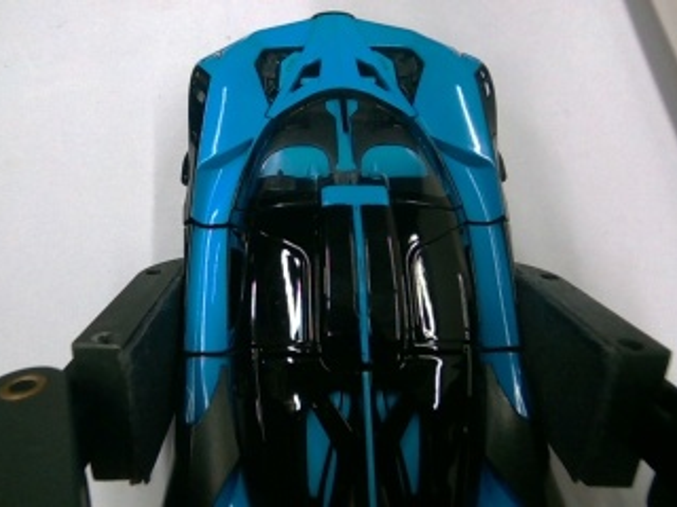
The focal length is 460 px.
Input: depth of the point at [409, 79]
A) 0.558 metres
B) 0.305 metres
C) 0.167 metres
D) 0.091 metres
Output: D
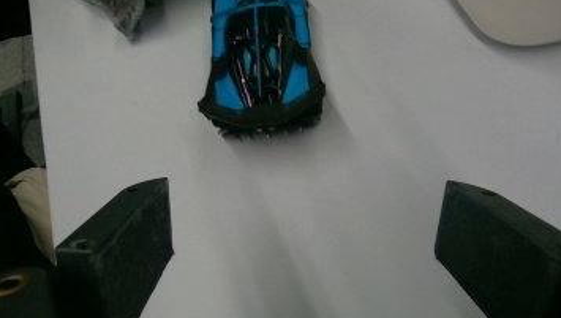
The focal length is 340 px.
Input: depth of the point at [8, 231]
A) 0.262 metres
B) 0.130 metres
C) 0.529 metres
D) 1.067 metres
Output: A
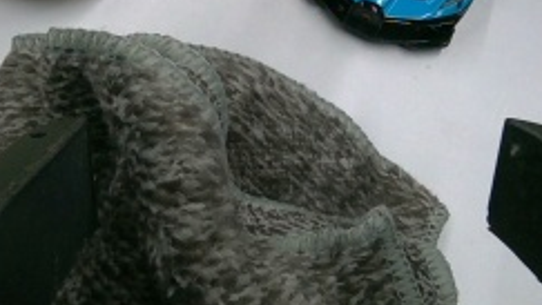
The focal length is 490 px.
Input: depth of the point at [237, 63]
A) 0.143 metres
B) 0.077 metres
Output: A
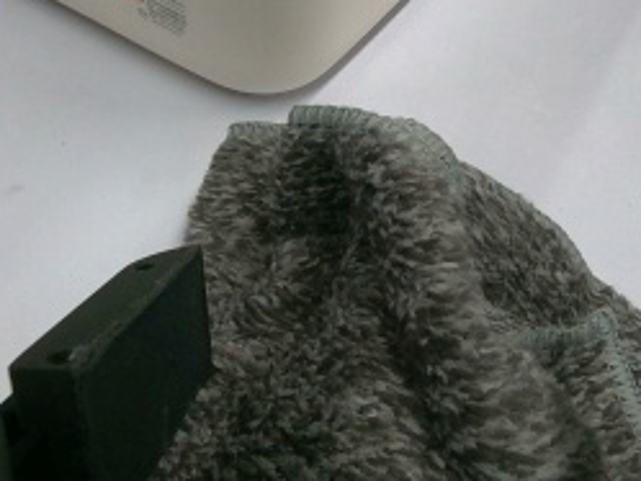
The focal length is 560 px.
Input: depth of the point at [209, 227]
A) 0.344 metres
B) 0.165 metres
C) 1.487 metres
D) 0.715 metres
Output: B
